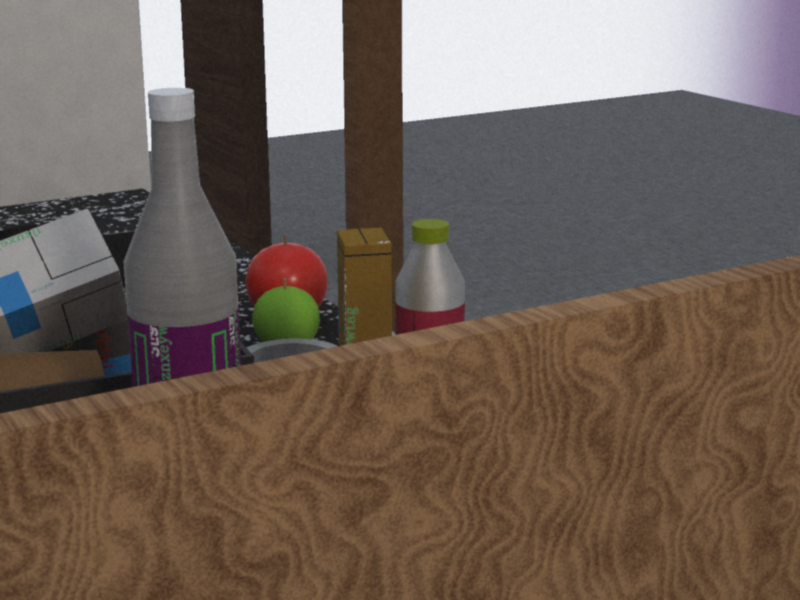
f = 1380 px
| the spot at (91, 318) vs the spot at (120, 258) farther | the spot at (120, 258) |
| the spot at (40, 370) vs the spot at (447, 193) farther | the spot at (447, 193) |
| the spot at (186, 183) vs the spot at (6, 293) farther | the spot at (6, 293) |
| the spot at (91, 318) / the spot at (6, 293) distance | 3.0 in |
